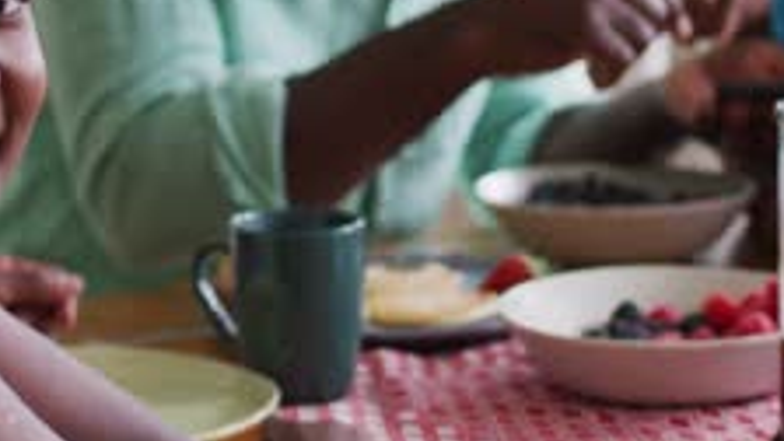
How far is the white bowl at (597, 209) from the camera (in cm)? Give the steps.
Opposite edges: (473, 193), (752, 193)
Physical span ≈ 21.8 cm
Span in the image = 752 - 473 = 279 px
Focal length ≈ 2010 px
Distance from the camera = focal length × physical span / span in the image = 2010 × 21.8 / 279 = 157.1 cm
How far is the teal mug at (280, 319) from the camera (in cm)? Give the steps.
Opposite edges: (286, 208), (286, 405)
Physical span ≈ 12.6 cm
Span in the image = 405 - 208 = 197 px
Distance from the camera = focal length × physical span / span in the image = 2010 × 12.6 / 197 = 128.6 cm
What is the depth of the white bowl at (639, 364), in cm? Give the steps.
Opposite edges: (514, 334), (778, 334)
Physical span ≈ 15.9 cm
Span in the image = 778 - 514 = 264 px
Distance from the camera = focal length × physical span / span in the image = 2010 × 15.9 / 264 = 121.1 cm
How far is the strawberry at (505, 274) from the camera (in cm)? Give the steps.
Opposite edges: (480, 286), (532, 260)
Physical span ≈ 4.4 cm
Span in the image = √((532 - 480)² + (286 - 260)²) = 58 px
Distance from the camera = focal length × physical span / span in the image = 2010 × 4.4 / 58 = 152.5 cm
